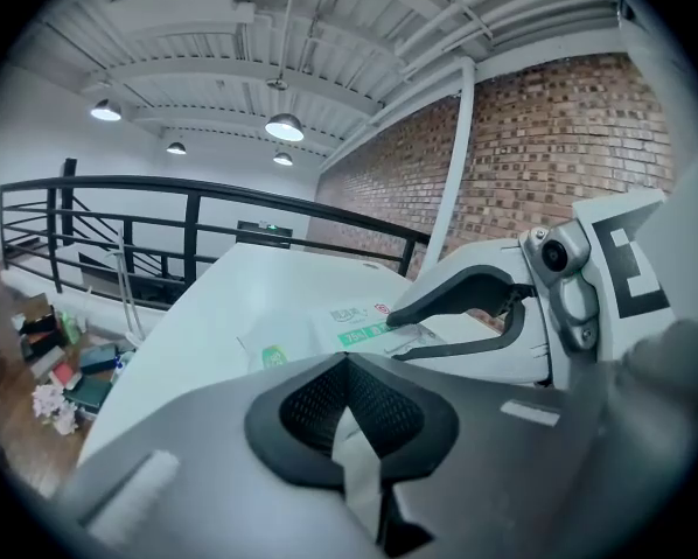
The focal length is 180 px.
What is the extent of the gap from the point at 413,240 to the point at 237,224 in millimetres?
6171

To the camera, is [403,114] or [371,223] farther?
[403,114]

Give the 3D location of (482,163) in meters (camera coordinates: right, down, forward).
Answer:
(0.931, -0.787, 0.905)

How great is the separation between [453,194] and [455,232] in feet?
0.920

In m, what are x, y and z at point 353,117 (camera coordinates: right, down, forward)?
(0.090, -3.244, 2.736)

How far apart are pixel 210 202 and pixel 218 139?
6.829 feet

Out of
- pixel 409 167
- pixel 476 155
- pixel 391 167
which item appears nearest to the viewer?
pixel 476 155

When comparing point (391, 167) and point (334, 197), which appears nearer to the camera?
point (391, 167)

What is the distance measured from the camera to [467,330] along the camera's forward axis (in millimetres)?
319

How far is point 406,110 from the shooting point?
5.187 feet

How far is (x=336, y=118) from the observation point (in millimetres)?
2880

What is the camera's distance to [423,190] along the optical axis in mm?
1435

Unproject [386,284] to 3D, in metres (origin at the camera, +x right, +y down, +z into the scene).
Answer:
(0.113, 0.014, 0.517)

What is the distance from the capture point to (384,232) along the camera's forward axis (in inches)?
46.85

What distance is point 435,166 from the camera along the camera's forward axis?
128.3 centimetres

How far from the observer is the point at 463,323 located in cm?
34.7

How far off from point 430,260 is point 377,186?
4.990ft

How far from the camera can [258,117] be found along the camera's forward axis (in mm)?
2971

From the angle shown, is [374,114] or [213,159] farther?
[213,159]

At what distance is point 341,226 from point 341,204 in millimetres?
516

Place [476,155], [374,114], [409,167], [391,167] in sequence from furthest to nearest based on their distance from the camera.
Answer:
[374,114] → [391,167] → [409,167] → [476,155]

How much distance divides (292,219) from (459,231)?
227.30 inches

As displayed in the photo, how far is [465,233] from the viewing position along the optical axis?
3.496ft
